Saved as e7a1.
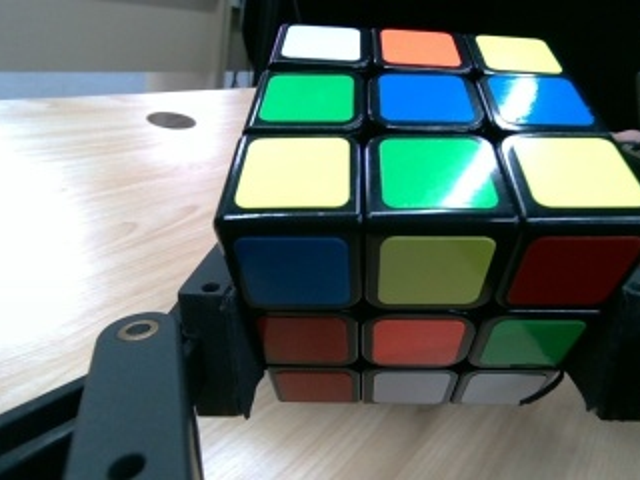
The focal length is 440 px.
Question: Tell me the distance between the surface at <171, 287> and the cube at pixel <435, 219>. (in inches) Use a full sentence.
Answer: Taking depth into account, the surface at <171, 287> and the cube at pixel <435, 219> are 9.0 inches apart.

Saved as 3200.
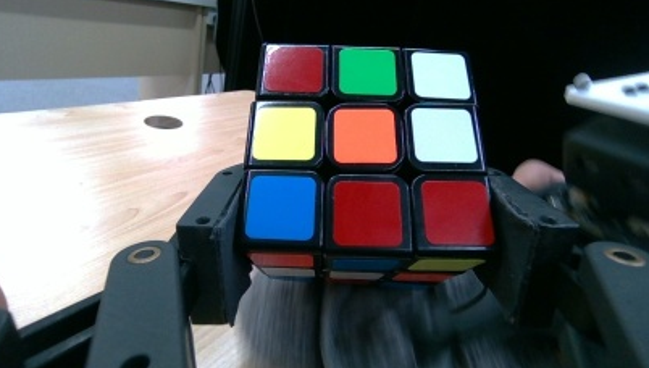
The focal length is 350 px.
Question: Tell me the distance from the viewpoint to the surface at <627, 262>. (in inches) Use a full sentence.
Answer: The camera depth at the surface at <627, 262> is 2.5 inches.

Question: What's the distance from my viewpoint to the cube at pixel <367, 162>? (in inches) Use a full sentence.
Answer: The photo places the cube at pixel <367, 162> at a depth of 3.4 inches.

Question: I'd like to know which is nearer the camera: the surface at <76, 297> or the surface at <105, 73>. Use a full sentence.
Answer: Between the surface at <76, 297> and the surface at <105, 73>, the one closer to the camera is the surface at <76, 297>.

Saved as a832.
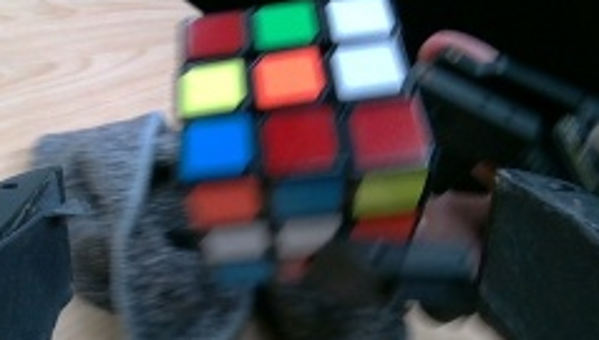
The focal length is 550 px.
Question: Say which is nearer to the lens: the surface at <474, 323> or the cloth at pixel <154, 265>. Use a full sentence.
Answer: Comparing the surface at <474, 323> with the cloth at pixel <154, 265>, the nearer to the camera is the cloth at pixel <154, 265>.

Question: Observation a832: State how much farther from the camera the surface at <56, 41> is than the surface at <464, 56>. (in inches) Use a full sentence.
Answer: Seen from the camera, the surface at <56, 41> lies further off than the surface at <464, 56> by about 6.6 inches.

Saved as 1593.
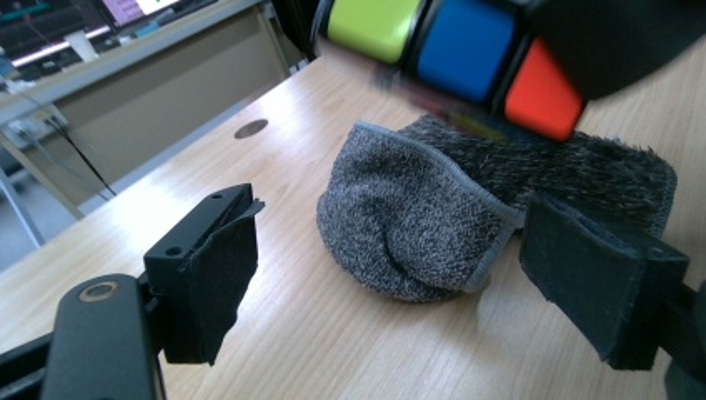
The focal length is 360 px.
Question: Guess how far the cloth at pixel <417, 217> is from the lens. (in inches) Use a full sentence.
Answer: The cloth at pixel <417, 217> sits 7.2 inches from the camera.

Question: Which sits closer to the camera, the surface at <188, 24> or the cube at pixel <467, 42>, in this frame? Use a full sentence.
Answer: From the camera's viewpoint, the closer of the surface at <188, 24> and the cube at pixel <467, 42> is the cube at pixel <467, 42>.

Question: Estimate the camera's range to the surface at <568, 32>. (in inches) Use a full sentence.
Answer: Measured from the camera, the surface at <568, 32> is 2.5 inches away.

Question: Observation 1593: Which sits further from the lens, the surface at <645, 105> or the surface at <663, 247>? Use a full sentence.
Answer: For the surface at <663, 247> versus the surface at <645, 105>, the deeper object is the surface at <645, 105>.

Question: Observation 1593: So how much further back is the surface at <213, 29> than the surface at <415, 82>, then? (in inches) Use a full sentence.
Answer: The front-to-back separation from the surface at <415, 82> back to the surface at <213, 29> is 59.2 inches.

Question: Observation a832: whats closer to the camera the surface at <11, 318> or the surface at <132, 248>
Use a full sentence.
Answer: When the surface at <11, 318> and the surface at <132, 248> are compared by distance to the camera, the closer is the surface at <11, 318>.

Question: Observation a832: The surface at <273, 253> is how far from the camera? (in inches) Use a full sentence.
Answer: The range from the camera to the surface at <273, 253> is 6.0 inches.

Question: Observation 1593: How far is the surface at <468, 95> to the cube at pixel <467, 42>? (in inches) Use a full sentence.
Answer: distance from the surface at <468, 95> to the cube at pixel <467, 42> is roughly 0.4 inches

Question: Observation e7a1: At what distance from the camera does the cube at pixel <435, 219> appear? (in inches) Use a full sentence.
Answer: The distance from the camera to the cube at pixel <435, 219> is 2.5 inches.

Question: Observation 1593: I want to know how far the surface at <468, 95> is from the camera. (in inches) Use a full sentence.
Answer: The distance between the camera and the surface at <468, 95> comes out to 2.9 inches.

